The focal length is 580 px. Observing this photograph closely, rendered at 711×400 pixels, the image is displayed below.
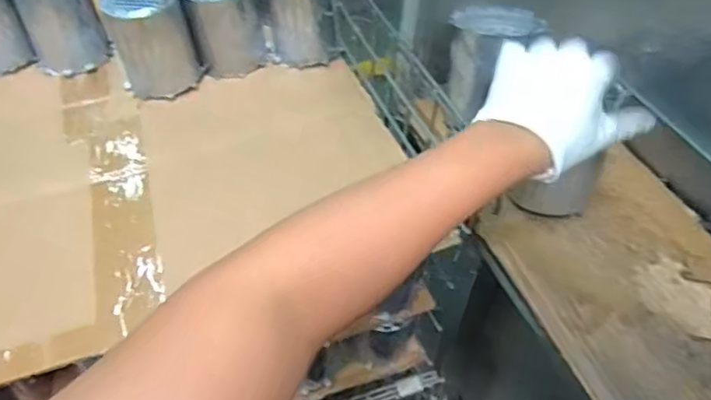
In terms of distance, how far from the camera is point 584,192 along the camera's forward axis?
1.887 feet

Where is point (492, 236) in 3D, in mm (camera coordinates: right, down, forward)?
(129, 34, 554)

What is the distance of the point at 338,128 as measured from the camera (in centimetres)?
69.2

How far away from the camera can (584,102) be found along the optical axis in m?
0.434

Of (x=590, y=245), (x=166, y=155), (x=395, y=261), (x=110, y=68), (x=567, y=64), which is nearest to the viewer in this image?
(x=395, y=261)

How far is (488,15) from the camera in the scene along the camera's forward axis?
620 mm

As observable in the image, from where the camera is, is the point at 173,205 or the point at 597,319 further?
the point at 173,205

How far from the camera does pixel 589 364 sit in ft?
1.558

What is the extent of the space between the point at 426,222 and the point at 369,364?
1.463ft

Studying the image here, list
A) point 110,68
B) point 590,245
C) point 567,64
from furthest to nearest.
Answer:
point 110,68 > point 590,245 > point 567,64

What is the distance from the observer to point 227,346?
9.80 inches

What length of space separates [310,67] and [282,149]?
13.5 cm

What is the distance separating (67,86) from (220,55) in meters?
0.199

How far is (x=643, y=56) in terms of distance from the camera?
659 mm

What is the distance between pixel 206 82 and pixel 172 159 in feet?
0.448

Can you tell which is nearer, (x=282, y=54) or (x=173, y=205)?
(x=173, y=205)

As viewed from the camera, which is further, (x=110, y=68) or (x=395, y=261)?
(x=110, y=68)

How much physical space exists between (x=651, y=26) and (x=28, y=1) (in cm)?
77.6

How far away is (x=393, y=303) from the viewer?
2.201 ft

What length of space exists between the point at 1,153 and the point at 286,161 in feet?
1.037

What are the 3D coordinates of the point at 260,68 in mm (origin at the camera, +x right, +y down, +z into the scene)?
(-124, -169, 749)

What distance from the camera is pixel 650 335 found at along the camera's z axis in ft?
1.625

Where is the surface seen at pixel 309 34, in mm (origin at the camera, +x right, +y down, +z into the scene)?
(-58, -204, 716)
